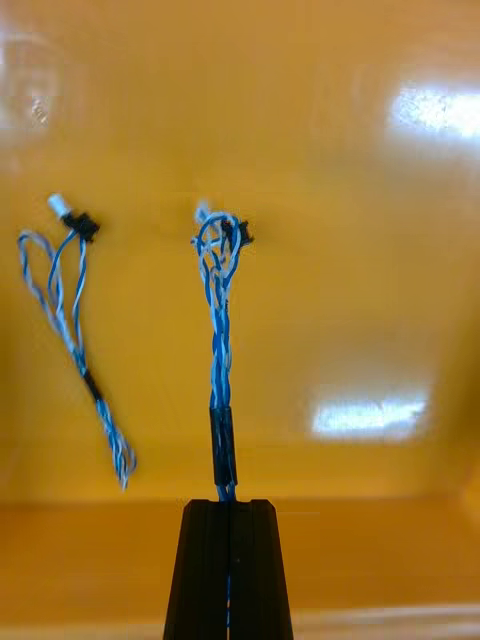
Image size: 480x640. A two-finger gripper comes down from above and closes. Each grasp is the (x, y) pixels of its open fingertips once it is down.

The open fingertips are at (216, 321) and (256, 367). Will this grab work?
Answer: Yes

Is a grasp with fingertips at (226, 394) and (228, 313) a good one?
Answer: Yes

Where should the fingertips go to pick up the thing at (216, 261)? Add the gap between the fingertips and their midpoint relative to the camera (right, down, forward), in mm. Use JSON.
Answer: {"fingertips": [[193, 345], [250, 349]], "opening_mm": 27, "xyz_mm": [-4, 13, 186]}

